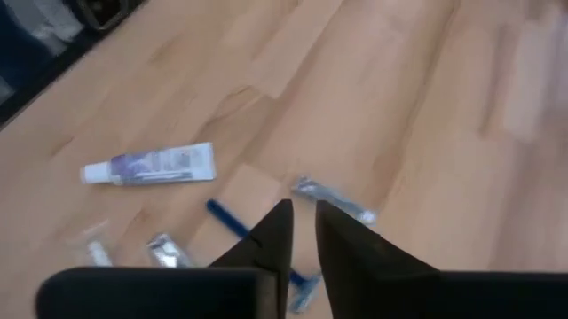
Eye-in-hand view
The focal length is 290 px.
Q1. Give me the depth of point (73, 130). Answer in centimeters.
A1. Maybe 26.1 cm.

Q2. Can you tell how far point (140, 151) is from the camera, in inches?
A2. It's about 10.3 in away.

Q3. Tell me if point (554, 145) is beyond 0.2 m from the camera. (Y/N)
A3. Y

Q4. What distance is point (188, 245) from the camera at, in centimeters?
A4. Maybe 23.4 cm.

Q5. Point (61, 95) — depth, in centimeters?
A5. 27.4 cm from the camera.

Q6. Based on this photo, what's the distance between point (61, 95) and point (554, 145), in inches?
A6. Looks like 20.6 in.

